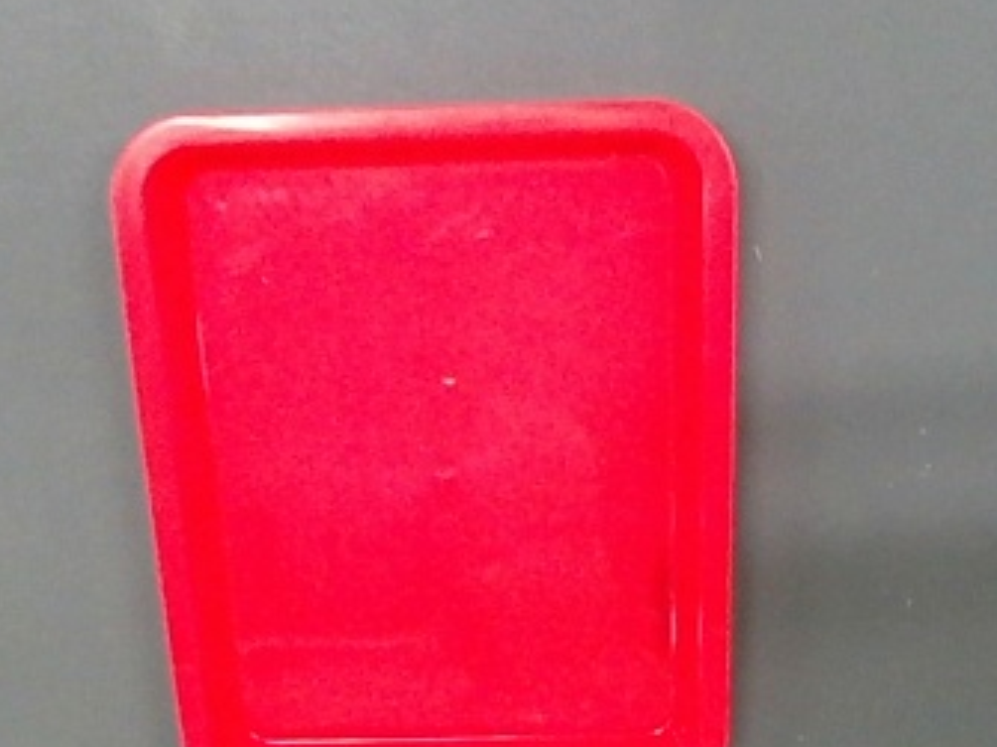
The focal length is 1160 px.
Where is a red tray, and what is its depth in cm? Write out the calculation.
Pixel: (433, 334)
Endpoints: (146, 463), (729, 451)
Span in the image = sqrt((729 - 146)**2 + (463 - 451)**2) = 583 px
Real span ~ 26.6 cm
Distance from the camera = focal length * real span / span in the image = 1160 * 26.6 / 583 = 52.9 cm
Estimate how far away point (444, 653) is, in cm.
57.4
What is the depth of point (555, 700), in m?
0.581
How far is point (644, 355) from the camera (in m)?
0.532
